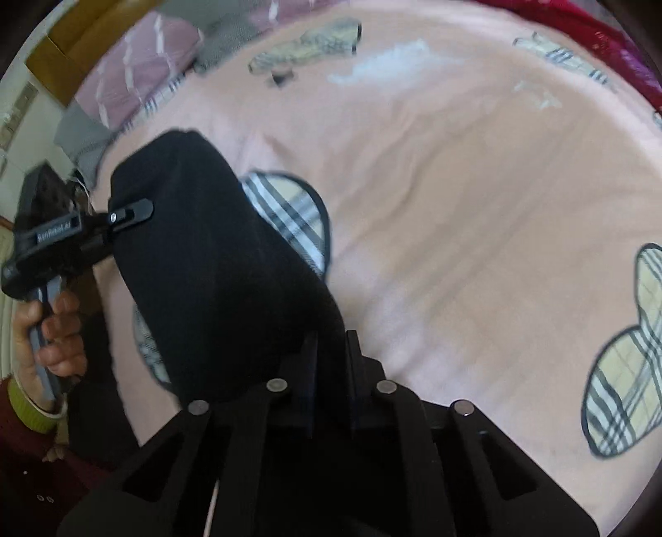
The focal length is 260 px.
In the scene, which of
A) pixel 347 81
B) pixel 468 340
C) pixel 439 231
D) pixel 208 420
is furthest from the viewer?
pixel 347 81

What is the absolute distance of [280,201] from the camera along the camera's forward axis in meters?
0.22

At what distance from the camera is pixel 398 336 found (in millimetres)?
158

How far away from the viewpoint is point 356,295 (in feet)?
0.57

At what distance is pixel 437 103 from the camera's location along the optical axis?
0.22 meters

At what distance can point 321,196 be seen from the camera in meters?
0.21

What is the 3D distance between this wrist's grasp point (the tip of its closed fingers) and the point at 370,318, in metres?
0.05

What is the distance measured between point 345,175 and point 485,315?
0.16 metres

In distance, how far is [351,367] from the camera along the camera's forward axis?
0.300ft

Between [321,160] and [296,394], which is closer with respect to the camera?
[296,394]

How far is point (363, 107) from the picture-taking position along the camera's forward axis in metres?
0.24

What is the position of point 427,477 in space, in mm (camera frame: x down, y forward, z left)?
(47, 41, -23)

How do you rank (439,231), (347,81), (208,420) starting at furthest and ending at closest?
(347,81), (439,231), (208,420)

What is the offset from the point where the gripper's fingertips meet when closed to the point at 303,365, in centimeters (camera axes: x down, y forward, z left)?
(-0.1, -3.6, 1.1)

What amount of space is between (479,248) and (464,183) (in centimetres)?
6.0

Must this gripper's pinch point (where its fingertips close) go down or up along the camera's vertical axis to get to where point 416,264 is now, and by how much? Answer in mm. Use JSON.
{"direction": "up", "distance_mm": 43}

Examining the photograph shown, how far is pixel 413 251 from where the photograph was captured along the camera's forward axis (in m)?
0.17

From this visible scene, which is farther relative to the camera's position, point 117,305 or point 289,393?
point 117,305

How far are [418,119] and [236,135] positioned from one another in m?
0.22

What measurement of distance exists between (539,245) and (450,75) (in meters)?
0.25

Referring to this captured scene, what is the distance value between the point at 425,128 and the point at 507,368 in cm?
22.5

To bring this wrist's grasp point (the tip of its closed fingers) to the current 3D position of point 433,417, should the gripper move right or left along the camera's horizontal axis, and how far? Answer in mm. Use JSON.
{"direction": "right", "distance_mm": 33}

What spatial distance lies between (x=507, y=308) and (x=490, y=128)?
0.614 feet

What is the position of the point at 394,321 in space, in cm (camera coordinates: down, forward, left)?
(3.2, 16.2, -4.4)

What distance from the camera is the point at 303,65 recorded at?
313mm

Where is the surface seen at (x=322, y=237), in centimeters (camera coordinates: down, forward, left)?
(-2.8, 19.6, 0.4)
